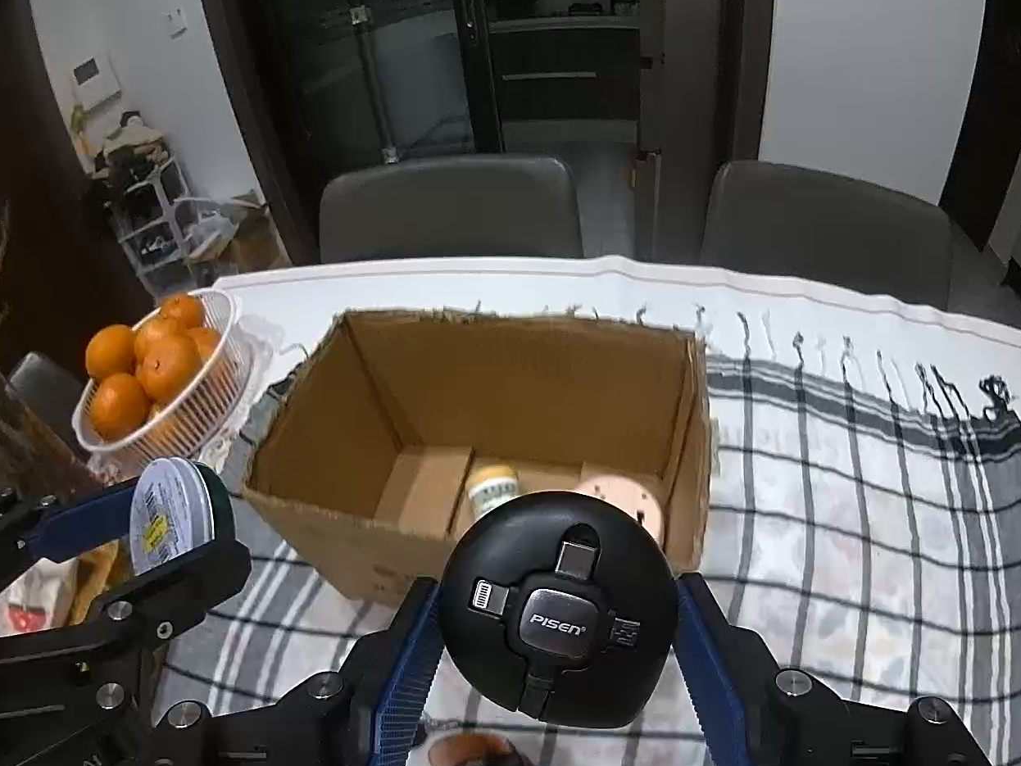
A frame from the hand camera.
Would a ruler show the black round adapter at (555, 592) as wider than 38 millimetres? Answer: yes
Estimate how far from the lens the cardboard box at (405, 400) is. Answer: 369 millimetres
